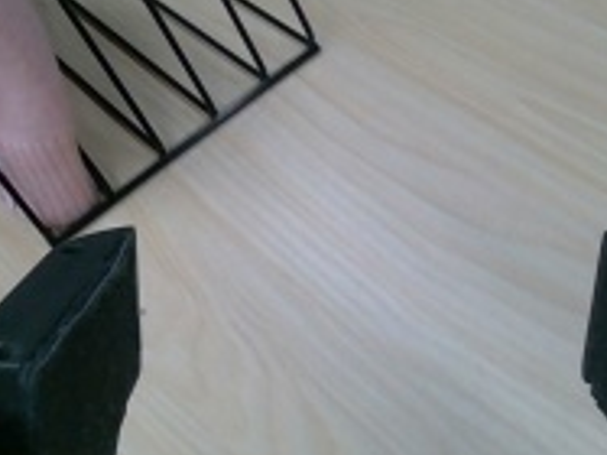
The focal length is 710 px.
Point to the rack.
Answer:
(147, 27)

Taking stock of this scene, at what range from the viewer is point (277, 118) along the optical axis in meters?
0.335

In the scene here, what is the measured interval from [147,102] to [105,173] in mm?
46

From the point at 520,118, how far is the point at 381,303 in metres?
0.111

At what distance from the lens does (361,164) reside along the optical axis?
1.025 ft

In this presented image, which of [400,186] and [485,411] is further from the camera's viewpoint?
[400,186]

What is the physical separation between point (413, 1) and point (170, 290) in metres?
0.199

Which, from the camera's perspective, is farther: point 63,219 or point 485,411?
point 63,219

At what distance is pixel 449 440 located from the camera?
241 mm

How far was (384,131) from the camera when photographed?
1.053ft

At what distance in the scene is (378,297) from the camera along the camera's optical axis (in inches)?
10.81

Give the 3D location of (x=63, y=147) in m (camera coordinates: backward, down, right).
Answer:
(-0.285, -0.032, -0.098)

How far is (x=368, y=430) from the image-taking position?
0.246 m

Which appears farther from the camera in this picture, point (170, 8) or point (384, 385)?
point (170, 8)

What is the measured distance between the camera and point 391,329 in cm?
26.6

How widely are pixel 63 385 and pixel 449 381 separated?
7.81 inches

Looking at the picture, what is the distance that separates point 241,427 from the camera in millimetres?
253

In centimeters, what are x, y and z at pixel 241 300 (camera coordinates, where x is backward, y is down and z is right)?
(-28.2, 2.9, -2.5)
